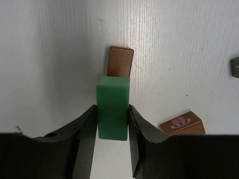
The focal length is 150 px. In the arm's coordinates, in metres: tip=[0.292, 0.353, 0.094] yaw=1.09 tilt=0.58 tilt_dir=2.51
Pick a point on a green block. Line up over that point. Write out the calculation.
Green block: at (112, 106)
Going straight down, the gripper lands at: (113, 108)
Gap right in the image ≈ -0.001 m
Gap up in the image ≈ 0.008 m
Image right, in the arm's axes = (cos(yaw), sin(yaw)) = (cos(1.09), sin(1.09)) = (0.462, 0.887)
Image up, in the arm's axes = (-sin(yaw), cos(yaw)) = (-0.887, 0.462)
Move = gap right × image right + gap up × image up = -0.001 × (0.462, 0.887) + 0.008 × (-0.887, 0.462) = (-0.008, 0.003) m
New position = tip + move = (0.292, 0.353) + (-0.008, 0.003) = (0.284, 0.356) m
Length of the move = √((-0.008)² + 0.003²) = 0.009 m
Lined up to begin with (within 0.02 m)? 0.009 < 0.02, so yes
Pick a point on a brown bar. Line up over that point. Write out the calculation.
Brown bar: at (120, 61)
Going straight down, the gripper lands at: (113, 108)
Gap right in the image ≈ 0.011 m
Gap up in the image ≈ 0.042 m
Image right, in the arm's axes = (cos(yaw), sin(yaw)) = (cos(1.09), sin(1.09)) = (0.462, 0.887)
Image up, in the arm's axes = (-sin(yaw), cos(yaw)) = (-0.887, 0.462)
Move = gap right × image right + gap up × image up = 0.011 × (0.462, 0.887) + 0.042 × (-0.887, 0.462) = (-0.032, 0.029) m
New position = tip + move = (0.292, 0.353) + (-0.032, 0.029) = (0.260, 0.382) m
Length of the move = √((-0.032)² + 0.029²) = 0.043 m
Lined up to begin with (within 0.02 m)? 0.043 ≥ 0.02, so no
